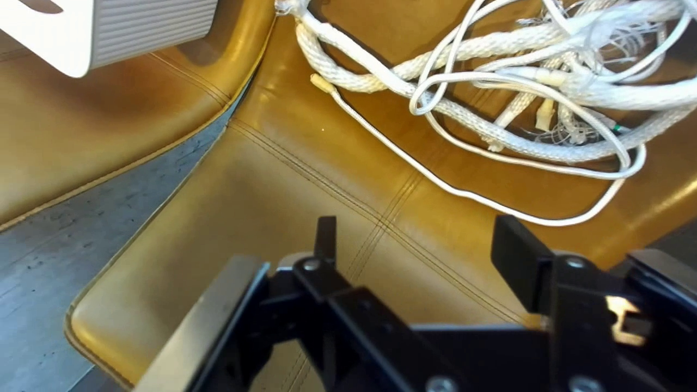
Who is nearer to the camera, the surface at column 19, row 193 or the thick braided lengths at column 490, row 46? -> The surface at column 19, row 193.
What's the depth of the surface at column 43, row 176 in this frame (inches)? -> 12.6 in.
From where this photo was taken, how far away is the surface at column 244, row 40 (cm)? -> 42.5 cm.
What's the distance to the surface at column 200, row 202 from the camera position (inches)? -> 15.4 in.
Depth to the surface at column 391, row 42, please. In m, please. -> 0.392 m.
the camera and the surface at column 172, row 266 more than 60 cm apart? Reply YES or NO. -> NO.
